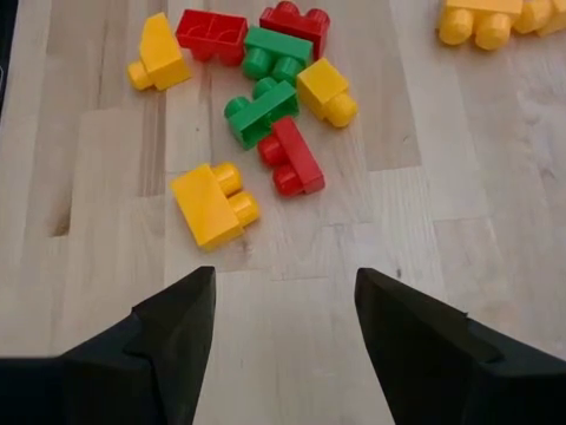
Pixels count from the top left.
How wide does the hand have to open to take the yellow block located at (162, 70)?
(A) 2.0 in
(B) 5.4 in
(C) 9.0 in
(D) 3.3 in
(A) 2.0 in
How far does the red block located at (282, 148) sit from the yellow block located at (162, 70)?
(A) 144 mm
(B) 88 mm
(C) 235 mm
(A) 144 mm
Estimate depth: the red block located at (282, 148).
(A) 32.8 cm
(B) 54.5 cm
(A) 32.8 cm
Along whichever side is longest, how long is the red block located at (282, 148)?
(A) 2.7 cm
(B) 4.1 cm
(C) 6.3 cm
(C) 6.3 cm
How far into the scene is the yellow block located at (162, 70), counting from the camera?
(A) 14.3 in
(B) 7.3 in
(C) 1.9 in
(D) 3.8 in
(A) 14.3 in
